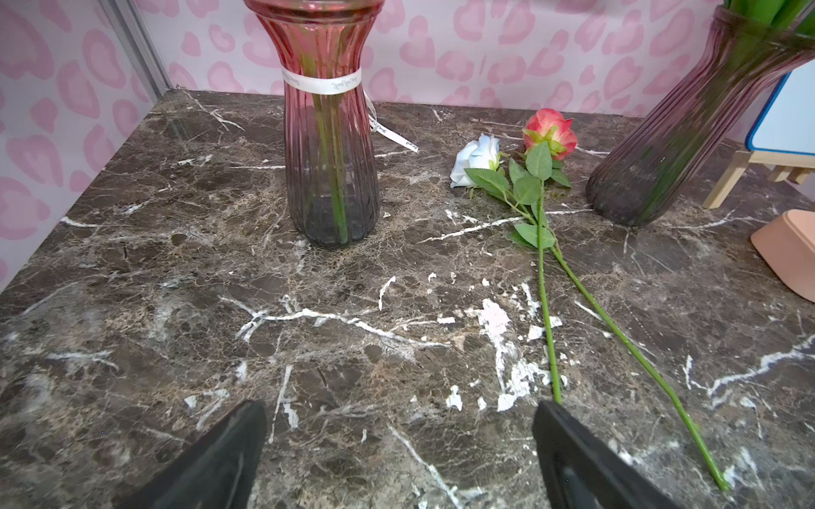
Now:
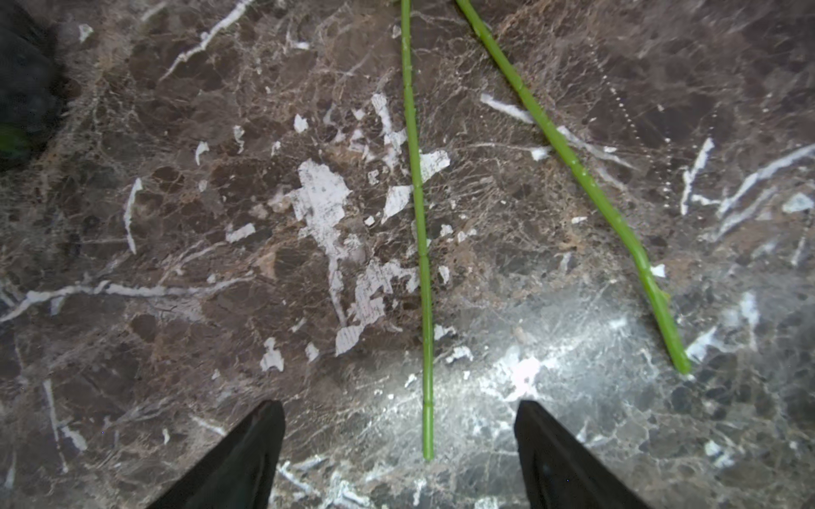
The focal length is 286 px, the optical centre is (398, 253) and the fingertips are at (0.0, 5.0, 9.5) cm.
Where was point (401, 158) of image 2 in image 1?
[536, 313]
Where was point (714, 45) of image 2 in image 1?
[676, 316]
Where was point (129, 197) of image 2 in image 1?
[386, 282]
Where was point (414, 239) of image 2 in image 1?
[545, 355]
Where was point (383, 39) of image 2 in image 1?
[526, 264]
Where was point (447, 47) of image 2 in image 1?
[556, 277]
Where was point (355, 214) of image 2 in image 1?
[512, 331]
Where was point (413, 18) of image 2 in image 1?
[540, 262]
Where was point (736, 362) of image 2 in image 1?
[756, 495]
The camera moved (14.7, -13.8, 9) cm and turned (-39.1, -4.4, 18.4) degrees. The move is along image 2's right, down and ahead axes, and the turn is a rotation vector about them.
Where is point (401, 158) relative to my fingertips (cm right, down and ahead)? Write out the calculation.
In image 1: (536, 313)
Lens distortion: small
With the camera's turn undone = (536, 313) rotated by (39.1, 4.4, -18.4) degrees = (569, 41)
Shift in x = 569 - 401 = 168 px
Pixels from centre = 569 - 398 = 171 px
Depth = (focal length × move right - pixels from centre × move ahead) / shift = (286 × 14.7 - 171 × 9) / 168 = (4204.2 - 1539) / 168 = 2665.2 / 168 = 15.9 cm
Right of the camera ≈ 0.2 cm
Down from the camera ≈ -4.9 cm
Offset = (right, down, depth) - fingertips = (0.2, -4.9, 15.9) - (0.0, 5.0, 9.5) = (0.2, -9.9, 6.4) cm
Between the fingers? no
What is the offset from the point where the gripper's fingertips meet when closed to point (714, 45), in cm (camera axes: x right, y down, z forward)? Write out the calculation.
In image 1: (676, 316)
Lens distortion: small, but non-square pixels can throw off triangulation
Estimated depth ≈ 14.2 cm
Right of the camera ≈ 15.8 cm
Down from the camera ≈ -9.7 cm
Offset = (right, down, depth) - fingertips = (15.8, -9.7, 14.2) - (0.0, 5.0, 9.5) = (15.8, -14.7, 4.7) cm
Between the fingers? no
